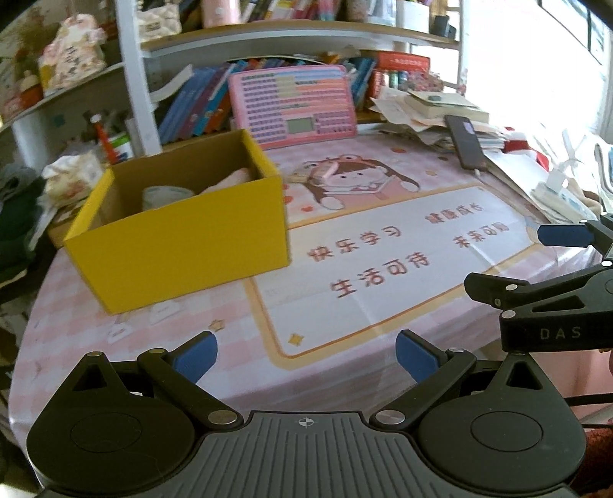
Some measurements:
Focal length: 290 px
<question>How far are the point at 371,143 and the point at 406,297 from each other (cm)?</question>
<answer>Close to 51.7 centimetres.</answer>
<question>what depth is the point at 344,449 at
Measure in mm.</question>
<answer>Looks like 50 millimetres.</answer>
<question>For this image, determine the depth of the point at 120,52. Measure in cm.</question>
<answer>It's about 43.4 centimetres away.</answer>
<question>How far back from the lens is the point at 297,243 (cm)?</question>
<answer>Maybe 37.6 centimetres.</answer>
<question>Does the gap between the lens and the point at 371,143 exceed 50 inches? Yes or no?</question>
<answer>No.</answer>
